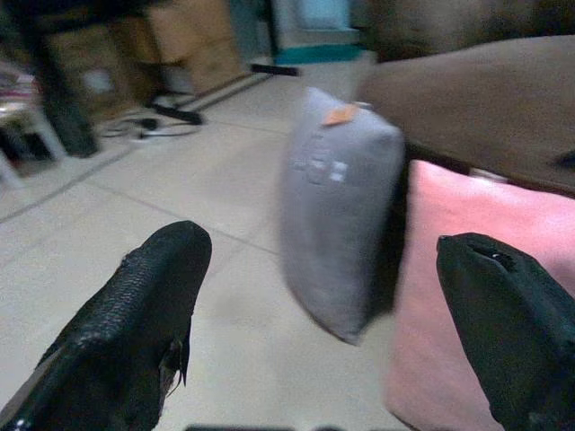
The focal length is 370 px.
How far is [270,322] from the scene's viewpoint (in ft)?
2.391

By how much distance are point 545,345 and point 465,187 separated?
0.394m

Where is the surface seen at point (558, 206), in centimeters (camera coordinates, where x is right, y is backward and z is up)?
(27.1, -37.4, 1.0)

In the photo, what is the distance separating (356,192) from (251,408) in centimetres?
39.4

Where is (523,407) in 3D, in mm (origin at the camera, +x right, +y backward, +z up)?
(43, -68, -35)

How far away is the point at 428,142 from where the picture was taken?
49.2 centimetres

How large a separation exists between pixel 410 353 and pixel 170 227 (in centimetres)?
47.5

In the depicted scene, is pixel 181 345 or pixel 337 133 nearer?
pixel 181 345

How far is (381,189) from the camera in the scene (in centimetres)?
51.1

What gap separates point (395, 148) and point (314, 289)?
285 millimetres

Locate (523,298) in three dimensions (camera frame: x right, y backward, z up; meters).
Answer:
(0.043, -0.068, -0.015)

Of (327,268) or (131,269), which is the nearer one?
(131,269)

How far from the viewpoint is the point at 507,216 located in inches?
15.08

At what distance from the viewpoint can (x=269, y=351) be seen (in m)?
0.680

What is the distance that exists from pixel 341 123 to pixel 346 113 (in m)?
0.020

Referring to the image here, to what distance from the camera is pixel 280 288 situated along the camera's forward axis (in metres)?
0.792

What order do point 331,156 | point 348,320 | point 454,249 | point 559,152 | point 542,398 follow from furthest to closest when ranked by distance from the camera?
point 348,320, point 331,156, point 559,152, point 454,249, point 542,398

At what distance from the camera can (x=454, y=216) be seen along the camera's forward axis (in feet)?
1.356

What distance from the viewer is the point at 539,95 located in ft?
1.476

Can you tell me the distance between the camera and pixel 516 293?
0.070 metres

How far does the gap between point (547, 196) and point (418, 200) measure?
5.31 inches

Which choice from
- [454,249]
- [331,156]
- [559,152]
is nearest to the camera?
[454,249]

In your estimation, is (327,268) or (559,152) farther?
(327,268)
